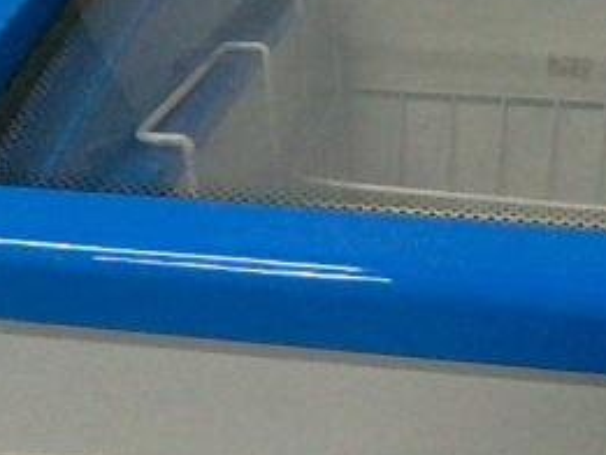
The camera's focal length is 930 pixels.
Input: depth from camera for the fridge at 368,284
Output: 213 mm
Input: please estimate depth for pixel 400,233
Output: 223 mm
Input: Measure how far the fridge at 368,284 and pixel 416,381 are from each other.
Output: 30 mm
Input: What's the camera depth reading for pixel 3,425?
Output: 255 mm
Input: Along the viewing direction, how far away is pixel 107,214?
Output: 234 mm
